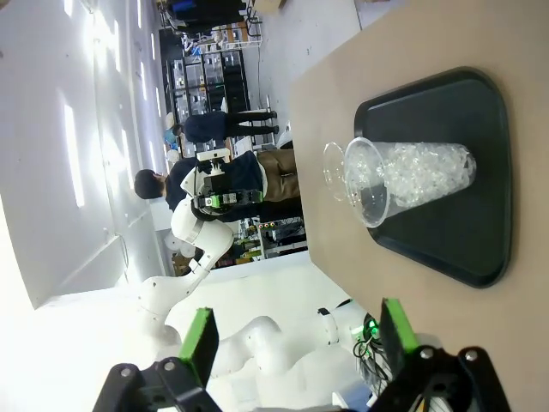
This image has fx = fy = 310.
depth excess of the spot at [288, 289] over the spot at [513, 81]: 1.52m
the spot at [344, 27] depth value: 2.17m
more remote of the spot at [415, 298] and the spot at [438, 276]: the spot at [415, 298]
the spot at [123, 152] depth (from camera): 4.08m
